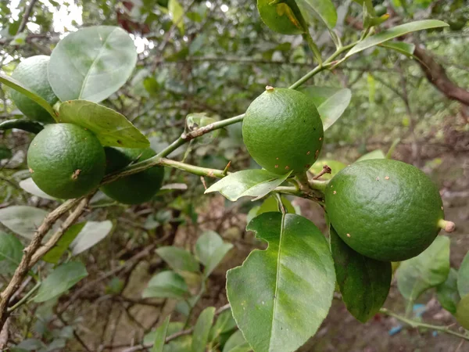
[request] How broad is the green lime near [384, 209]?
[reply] approx. 1.6 inches
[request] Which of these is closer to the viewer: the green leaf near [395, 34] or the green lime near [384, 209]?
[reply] the green lime
